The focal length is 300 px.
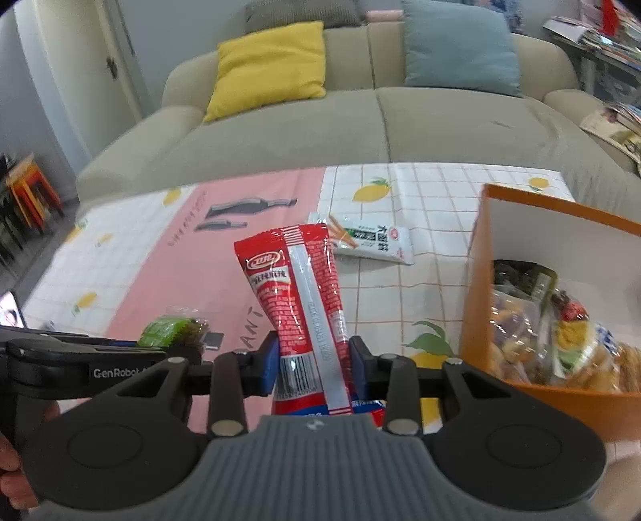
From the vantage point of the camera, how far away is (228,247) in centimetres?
43.4

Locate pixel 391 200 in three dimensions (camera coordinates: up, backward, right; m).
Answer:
(0.109, -0.448, 0.114)

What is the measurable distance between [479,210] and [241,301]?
28.9 centimetres

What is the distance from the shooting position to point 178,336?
18.3 centimetres

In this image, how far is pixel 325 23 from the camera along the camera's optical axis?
2.939 feet

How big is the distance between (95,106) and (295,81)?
222.2 cm

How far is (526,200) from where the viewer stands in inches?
9.71

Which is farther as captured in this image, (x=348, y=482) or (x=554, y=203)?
(x=554, y=203)

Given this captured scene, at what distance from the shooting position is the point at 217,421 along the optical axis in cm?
5.7

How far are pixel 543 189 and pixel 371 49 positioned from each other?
0.89 metres

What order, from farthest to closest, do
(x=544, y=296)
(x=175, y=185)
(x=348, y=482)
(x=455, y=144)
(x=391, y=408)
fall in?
(x=175, y=185)
(x=455, y=144)
(x=544, y=296)
(x=391, y=408)
(x=348, y=482)

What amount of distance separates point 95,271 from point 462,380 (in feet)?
2.03

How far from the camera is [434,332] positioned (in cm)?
28.5

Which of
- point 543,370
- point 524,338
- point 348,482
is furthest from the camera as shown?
point 524,338

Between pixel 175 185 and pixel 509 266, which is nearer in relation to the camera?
pixel 509 266

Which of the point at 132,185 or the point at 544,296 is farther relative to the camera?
the point at 132,185

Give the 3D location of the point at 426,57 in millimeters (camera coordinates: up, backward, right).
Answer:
(741, -804, 376)

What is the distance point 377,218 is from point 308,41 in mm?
874

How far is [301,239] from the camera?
0.514 ft

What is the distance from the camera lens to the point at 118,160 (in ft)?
2.56

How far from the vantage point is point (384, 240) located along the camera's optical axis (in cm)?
36.6

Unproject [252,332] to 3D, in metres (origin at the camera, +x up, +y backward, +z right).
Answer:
(-0.069, -0.325, -0.073)

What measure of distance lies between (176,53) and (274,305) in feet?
5.38
